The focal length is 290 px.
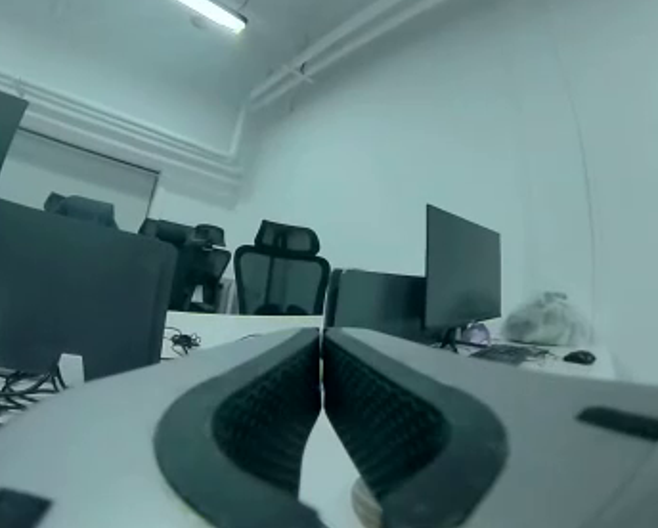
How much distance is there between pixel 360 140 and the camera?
208.2cm

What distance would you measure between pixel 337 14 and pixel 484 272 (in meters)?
2.581

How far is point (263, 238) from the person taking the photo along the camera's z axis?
55.94 inches

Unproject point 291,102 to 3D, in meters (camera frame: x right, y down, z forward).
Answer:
(-0.411, -1.775, 2.828)

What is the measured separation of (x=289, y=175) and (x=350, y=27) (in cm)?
144.8

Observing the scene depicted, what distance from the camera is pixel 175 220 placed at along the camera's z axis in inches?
118.76

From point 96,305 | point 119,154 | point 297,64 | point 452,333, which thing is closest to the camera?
point 96,305

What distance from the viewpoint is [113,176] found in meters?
2.605

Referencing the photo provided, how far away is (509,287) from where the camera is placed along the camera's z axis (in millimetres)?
1338

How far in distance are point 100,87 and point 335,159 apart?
2.676 metres

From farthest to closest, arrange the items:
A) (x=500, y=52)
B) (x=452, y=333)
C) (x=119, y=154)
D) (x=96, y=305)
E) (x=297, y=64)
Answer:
(x=119, y=154) → (x=297, y=64) → (x=500, y=52) → (x=452, y=333) → (x=96, y=305)

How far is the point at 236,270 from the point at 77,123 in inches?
104.24

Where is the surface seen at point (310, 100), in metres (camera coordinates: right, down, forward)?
(-0.176, -1.643, 2.590)

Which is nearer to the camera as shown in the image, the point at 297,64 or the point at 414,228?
the point at 414,228

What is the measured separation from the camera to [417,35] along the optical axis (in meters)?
1.738

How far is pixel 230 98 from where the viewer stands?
311.3cm

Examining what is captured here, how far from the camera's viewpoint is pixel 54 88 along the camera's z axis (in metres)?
1.592

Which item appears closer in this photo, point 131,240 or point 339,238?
point 131,240

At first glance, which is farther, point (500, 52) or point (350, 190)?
point (350, 190)

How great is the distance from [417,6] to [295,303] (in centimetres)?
203.1

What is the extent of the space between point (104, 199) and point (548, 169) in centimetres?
380.3

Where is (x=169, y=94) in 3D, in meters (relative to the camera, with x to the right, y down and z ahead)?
(-1.863, -1.858, 2.631)

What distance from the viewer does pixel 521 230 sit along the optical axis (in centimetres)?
130.7
